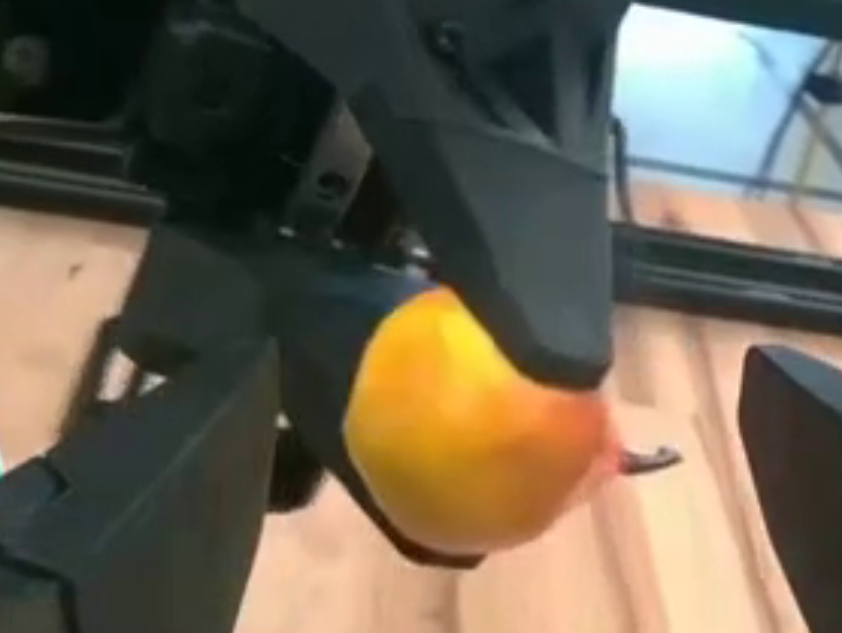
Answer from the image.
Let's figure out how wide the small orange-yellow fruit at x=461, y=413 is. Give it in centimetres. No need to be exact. 3 cm
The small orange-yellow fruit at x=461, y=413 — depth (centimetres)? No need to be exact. 11 cm
